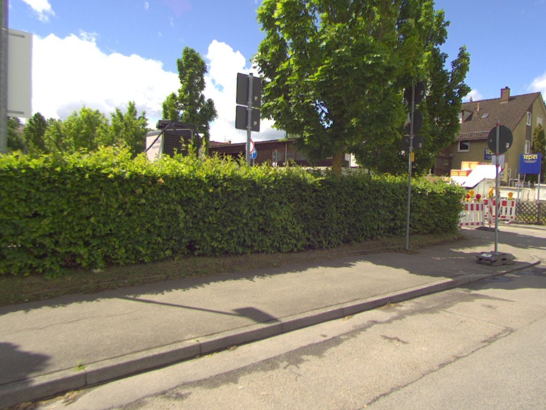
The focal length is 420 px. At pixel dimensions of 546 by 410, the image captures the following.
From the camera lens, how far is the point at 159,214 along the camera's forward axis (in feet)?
21.5

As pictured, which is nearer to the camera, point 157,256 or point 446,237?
point 157,256

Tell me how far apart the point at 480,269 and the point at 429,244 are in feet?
9.87

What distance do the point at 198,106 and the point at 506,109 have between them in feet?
97.8

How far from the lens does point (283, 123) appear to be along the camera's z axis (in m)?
10.1

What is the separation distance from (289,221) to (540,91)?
42.5 metres

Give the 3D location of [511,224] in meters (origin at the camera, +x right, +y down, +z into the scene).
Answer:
(10.60, 0.81, 18.71)

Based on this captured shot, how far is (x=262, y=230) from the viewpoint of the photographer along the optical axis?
25.7 ft

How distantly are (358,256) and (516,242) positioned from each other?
7033mm

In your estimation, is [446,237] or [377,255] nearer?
[377,255]

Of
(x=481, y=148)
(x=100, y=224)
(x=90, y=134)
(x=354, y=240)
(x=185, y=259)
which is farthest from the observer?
(x=90, y=134)

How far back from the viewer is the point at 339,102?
8.34 m

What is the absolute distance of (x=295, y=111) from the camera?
9.13 m

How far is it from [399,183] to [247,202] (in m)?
4.75

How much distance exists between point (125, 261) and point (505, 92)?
4569 cm

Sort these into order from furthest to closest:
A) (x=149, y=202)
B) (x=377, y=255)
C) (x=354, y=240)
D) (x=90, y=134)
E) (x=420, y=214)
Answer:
(x=90, y=134) > (x=420, y=214) > (x=354, y=240) > (x=377, y=255) > (x=149, y=202)

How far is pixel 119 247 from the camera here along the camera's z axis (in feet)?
20.4

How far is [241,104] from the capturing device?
820cm

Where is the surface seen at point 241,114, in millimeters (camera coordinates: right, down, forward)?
(-613, -1699, 8195)

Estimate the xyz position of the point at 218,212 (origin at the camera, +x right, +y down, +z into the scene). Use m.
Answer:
(-0.93, 0.13, 7.22)

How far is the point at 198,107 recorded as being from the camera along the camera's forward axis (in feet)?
93.5

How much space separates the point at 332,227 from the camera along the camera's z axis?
9.17m
